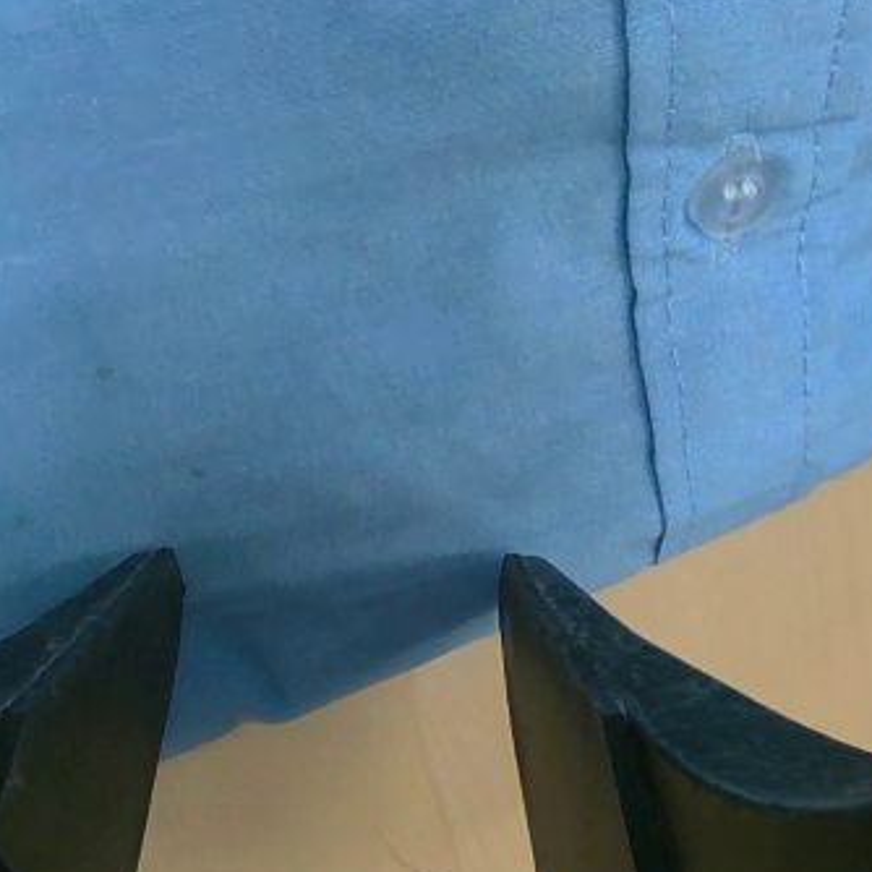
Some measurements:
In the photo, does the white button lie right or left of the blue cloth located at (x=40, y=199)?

Right.

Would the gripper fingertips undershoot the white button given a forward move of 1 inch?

Yes.

